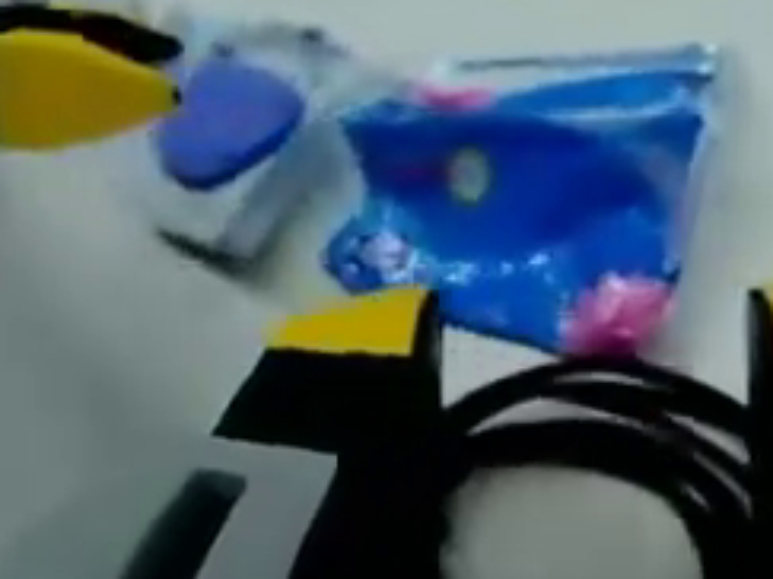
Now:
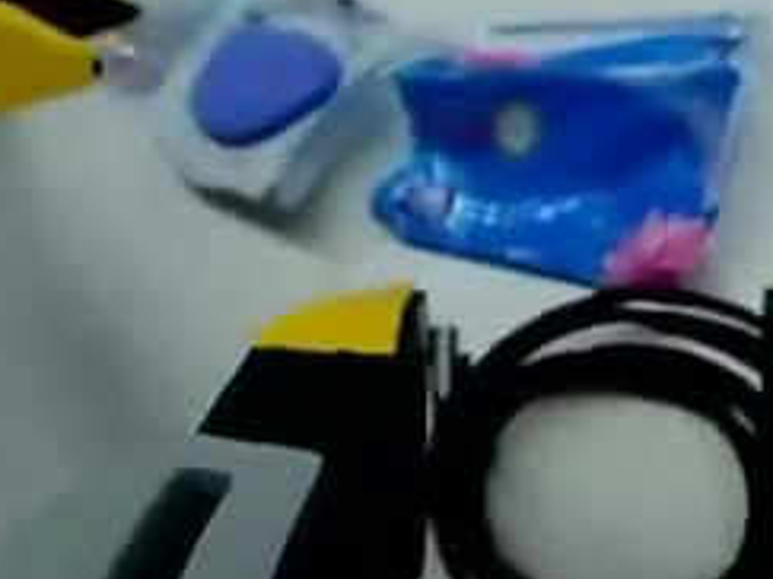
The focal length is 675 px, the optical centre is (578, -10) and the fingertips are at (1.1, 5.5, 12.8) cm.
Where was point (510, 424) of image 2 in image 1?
[462, 493]
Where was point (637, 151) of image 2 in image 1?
[592, 203]
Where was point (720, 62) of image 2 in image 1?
[685, 102]
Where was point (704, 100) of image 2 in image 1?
[664, 146]
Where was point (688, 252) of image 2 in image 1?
[646, 319]
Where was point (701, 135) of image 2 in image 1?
[660, 186]
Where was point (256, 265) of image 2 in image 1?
[217, 313]
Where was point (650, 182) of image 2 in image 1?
[607, 235]
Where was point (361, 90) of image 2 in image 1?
[316, 132]
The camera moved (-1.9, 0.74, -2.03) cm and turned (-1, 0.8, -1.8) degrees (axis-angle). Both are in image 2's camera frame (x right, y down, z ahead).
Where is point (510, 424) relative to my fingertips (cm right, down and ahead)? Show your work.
In image 1: (462, 493)
Lens distortion: too large to triangulate
Depth ≈ 16.4 cm
Right of the camera ≈ -2.0 cm
Down from the camera ≈ 12.5 cm
From the fingertips = (right, down, depth) − fingertips = (-2.0, 12.5, 16.4) − (1.1, 5.5, 12.8) = (-3.1, 7.0, 3.6) cm
Would the fingertips close on that exact spot? no
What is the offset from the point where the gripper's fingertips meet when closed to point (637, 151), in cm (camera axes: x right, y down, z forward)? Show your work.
In image 1: (592, 203)
Lens distortion: small
Corrected for the turn = (592, 203) rotated by (1, -0.8, 1.8) degrees = (576, 190)
Parallax in x = 576 − 637 = -61 px
Pixels from centre = 576 − 578 = -2 px
Depth = (focal length × move right − pixels from centre × move ahead) / parallax = (675 × (-1.9) − (-2) × (-2.03)) / (-61) = (-1282.5 − 4.06) / (-61) = -1286.56 / (-61) = 21.1 cm
Right of the camera = (x − centre x) × depth / focal length = (637 − 578) × 21.1 / 675 = 1.8 cm
Down from the camera = (y − centre y) × depth / focal length = (151 − (-10)) × 21.1 / 675 = 5.0 cm
From the fingertips = (right, down, depth) − fingertips = (1.8, 5.0, 21.1) − (1.1, 5.5, 12.8) = (0.7, -0.5, 8.3) cm
Would the fingertips close on that exact spot? no
